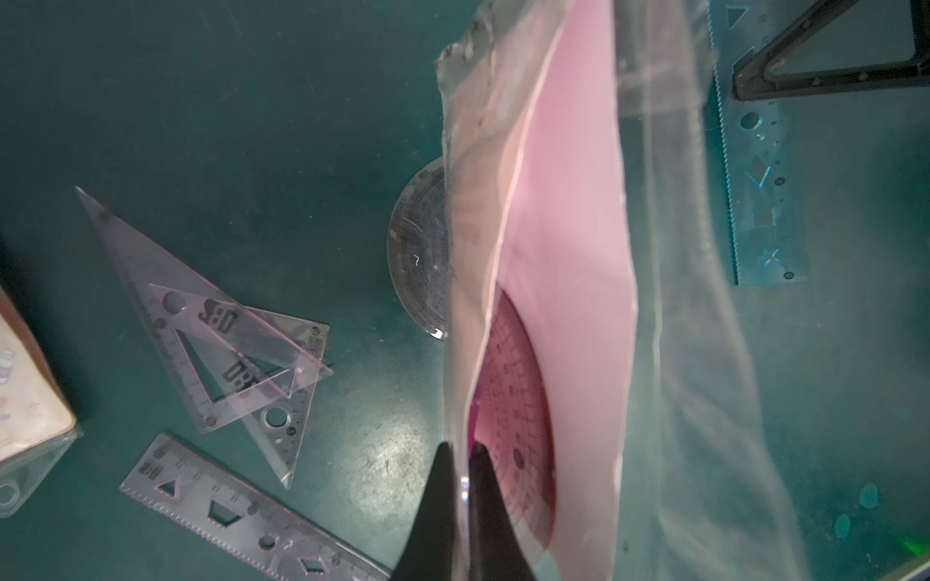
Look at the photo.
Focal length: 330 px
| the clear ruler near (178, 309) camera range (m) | 0.15 |
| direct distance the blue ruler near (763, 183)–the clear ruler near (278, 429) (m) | 0.30 |
